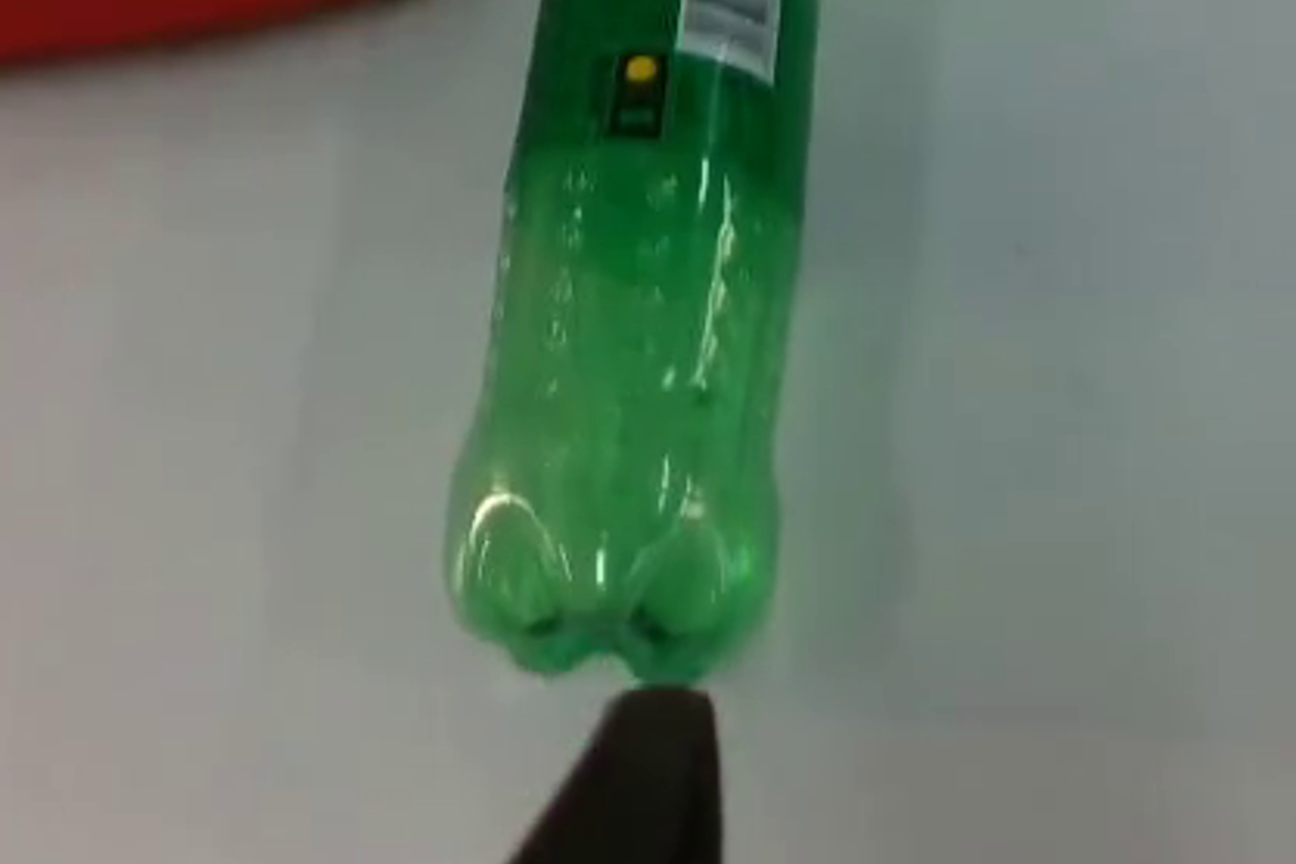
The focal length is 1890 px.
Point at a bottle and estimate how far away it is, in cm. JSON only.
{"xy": [610, 508], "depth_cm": 34.7}
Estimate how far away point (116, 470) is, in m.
0.409
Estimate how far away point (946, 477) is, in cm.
40.6
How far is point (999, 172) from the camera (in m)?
0.444
